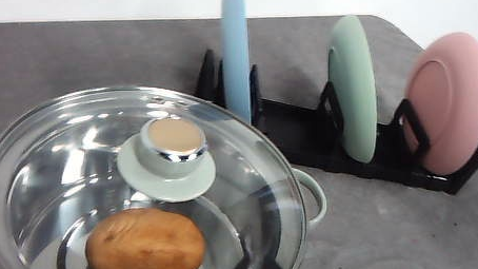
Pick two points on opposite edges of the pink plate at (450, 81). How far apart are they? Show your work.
Physical size ~ 17.1 cm
Edges: (437, 40), (466, 160)
Size in the image = sqrt((466 - 437)**2 + (160 - 40)**2) = 123 px
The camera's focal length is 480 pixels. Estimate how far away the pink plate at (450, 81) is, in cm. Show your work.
Depth = focal length * physical size / size in the image = 480 * 17.1 / 123 = 66.7 cm
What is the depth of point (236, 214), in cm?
46.2
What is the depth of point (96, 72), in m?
0.68
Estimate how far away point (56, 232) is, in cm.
42.3
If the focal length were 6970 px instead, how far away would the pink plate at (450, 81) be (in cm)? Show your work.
Depth = focal length * physical size / size in the image = 6970 * 17.1 / 123 = 969.0 cm
